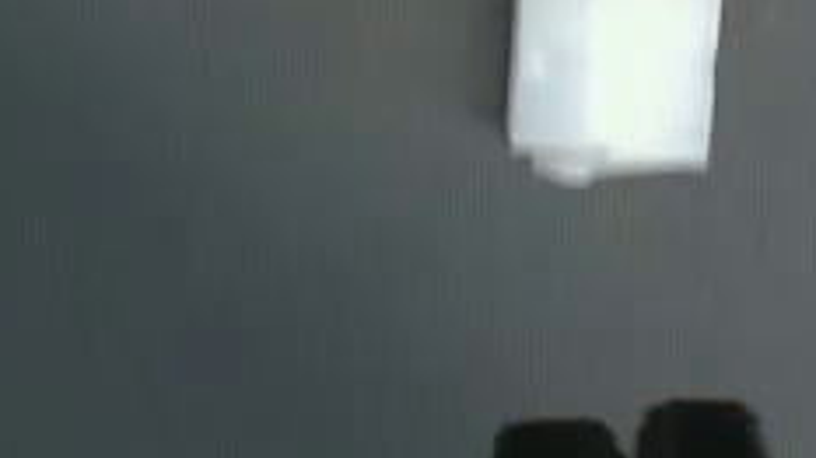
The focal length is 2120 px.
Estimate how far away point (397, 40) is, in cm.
26.0
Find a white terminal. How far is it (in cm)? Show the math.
Position in the image: (611, 96)
Endpoints: (512, 49), (711, 63)
Apparent size = √((711 - 512)² + (63 - 49)²) = 199 px
Actual size ≈ 2.4 cm
Depth = focal length · actual size / apparent size = 2120 · 2.4 / 199 = 25.6 cm
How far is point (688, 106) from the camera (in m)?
0.255
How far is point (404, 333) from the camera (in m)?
0.268
